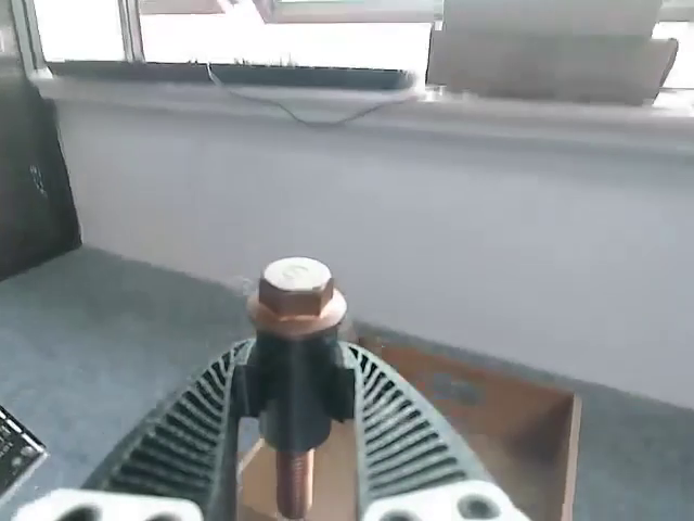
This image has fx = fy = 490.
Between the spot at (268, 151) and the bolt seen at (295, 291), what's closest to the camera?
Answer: The bolt seen at (295, 291)
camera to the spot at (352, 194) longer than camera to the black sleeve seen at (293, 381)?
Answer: Yes
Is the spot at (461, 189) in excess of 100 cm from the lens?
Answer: No
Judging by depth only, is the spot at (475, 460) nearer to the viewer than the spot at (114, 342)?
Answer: Yes
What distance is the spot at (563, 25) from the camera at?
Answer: 36 cm
